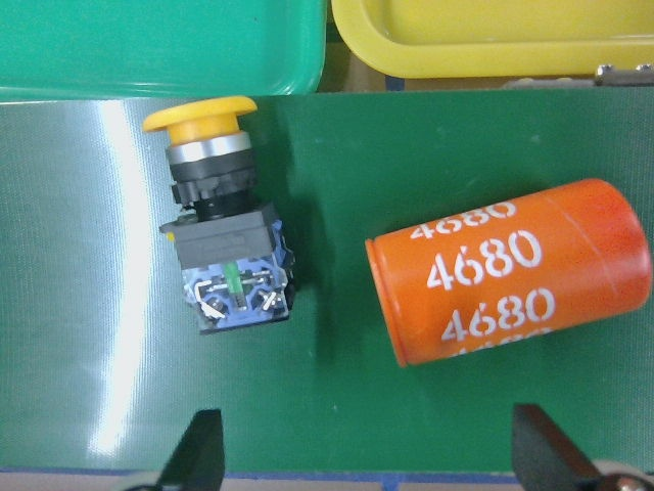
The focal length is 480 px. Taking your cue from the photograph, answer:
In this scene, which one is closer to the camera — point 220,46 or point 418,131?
point 418,131

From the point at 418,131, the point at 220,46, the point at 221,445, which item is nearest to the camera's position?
the point at 221,445

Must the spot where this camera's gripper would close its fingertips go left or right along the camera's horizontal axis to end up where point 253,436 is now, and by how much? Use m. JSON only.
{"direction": "left", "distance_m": 0.042}

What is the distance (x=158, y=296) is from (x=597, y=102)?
0.600 feet

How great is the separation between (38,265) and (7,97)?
10.3 centimetres

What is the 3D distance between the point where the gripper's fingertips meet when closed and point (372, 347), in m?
0.033

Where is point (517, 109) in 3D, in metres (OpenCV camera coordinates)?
(0.070, -0.050, 0.177)

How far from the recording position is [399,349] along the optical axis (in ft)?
0.496

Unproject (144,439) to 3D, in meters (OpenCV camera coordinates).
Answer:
(-0.075, 0.079, 0.194)

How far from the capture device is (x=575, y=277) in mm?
146

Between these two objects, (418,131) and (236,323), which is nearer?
(236,323)

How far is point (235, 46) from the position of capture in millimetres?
249

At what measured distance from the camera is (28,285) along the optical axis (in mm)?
193

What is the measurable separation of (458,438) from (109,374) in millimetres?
142

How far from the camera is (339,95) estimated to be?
18.0cm

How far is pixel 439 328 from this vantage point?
14.8 centimetres

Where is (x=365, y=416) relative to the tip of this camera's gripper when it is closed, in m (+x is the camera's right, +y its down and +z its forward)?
(0.003, 0.010, 0.029)

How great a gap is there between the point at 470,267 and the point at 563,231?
1.22 inches

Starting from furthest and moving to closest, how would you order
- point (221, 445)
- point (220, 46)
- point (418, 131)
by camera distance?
point (220, 46), point (418, 131), point (221, 445)

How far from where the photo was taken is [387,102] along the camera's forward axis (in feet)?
0.588

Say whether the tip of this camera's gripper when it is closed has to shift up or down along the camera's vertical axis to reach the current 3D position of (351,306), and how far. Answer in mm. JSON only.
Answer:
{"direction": "up", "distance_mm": 34}

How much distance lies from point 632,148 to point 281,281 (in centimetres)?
13.8

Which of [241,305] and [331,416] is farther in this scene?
[331,416]

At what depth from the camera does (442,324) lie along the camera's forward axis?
0.486 ft

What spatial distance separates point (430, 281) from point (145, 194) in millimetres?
115

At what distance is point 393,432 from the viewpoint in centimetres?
18.9

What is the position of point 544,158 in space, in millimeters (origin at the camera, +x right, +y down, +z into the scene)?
(81, -33, 178)
